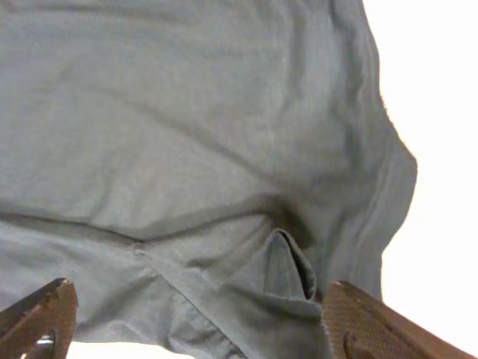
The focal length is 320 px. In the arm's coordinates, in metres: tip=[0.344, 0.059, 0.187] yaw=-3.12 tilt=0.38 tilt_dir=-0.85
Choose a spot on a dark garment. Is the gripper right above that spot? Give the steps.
Dark garment: at (147, 144)
Where the gripper would land: (255, 187)
Offset right in the picture ≈ -0.102 m
Offset up in the picture ≈ 0.036 m
Picture right, in the arm's axes = (cos(yaw), sin(yaw)) = (cos(-3.12), sin(-3.12)) = (-1.000, -0.022)
Picture up, in the arm's axes = (-sin(yaw), cos(yaw)) = (0.022, -1.000)
Move = offset right × picture right + offset up × picture up = -0.102 × (-1.000, -0.022) + 0.036 × (0.022, -1.000) = (0.103, -0.034) m
Target = tip + move = (0.344, 0.059) + (0.103, -0.034) = (0.447, 0.025) m
Length of the move = √(0.103² + (-0.034)²) = 0.108 m
Lined up (within 0.02 m)? 0.108 ≥ 0.02, so no
